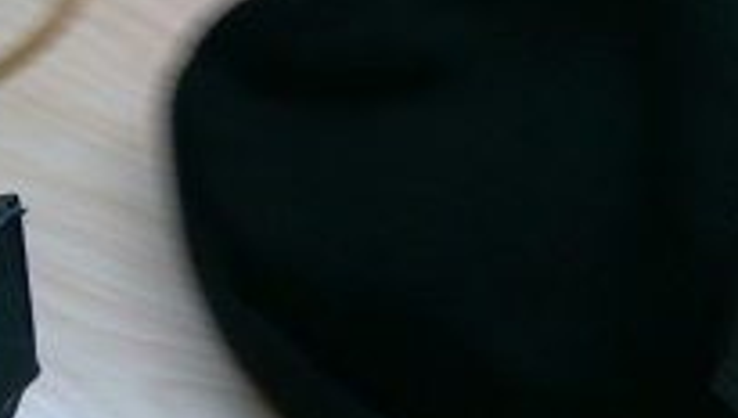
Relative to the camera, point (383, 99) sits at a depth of 17.3cm.
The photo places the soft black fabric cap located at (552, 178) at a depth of 15.9cm.
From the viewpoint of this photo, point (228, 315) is 17.8cm away.
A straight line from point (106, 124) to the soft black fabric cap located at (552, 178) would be 13.8cm long.
